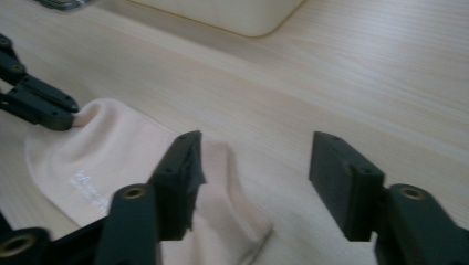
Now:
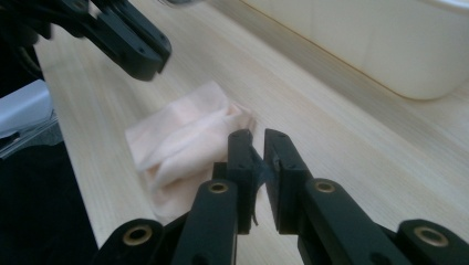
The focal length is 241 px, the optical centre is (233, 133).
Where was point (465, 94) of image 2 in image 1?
[289, 27]
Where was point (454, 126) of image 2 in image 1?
[283, 47]
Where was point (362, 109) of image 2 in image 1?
[223, 52]
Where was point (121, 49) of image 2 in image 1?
moved
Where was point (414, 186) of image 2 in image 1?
[259, 89]
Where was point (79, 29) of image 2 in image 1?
moved
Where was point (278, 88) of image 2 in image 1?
[159, 53]
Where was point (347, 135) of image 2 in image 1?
[213, 70]
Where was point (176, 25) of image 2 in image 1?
[70, 29]
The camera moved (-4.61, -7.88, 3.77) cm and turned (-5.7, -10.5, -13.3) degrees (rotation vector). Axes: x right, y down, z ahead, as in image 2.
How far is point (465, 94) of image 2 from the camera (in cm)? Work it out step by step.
Match in image 1: (289, 27)
Lens distortion: small
With the camera's turn undone = (289, 27) rotated by (5.7, 10.5, 13.3) degrees = (372, 11)
Disparity in x = 372 − 465 = -93 px
Pixels from centre = 372 − 233 = 139 px
Depth = (focal length × move right − pixels from centre × move ahead) ÷ disparity = (241 × (-4.61) − 139 × 3.77) ÷ (-93) = (-1111.01 − 524.03) ÷ (-93) = -1635.04 ÷ (-93) = 17.6 cm
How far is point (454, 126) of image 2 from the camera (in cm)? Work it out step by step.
Match in image 1: (283, 47)
Lens distortion: small
With the camera's turn undone = (283, 47) rotated by (5.7, 10.5, 13.3) degrees = (358, 33)
Disparity in x = 358 − 454 = -96 px
Pixels from centre = 358 − 233 = 125 px
Depth = (focal length × move right − pixels from centre × move ahead) ÷ disparity = (241 × (-4.61) − 125 × 3.77) ÷ (-96) = (-1111.01 − 471.25) ÷ (-96) = -1582.26 ÷ (-96) = 16.5 cm
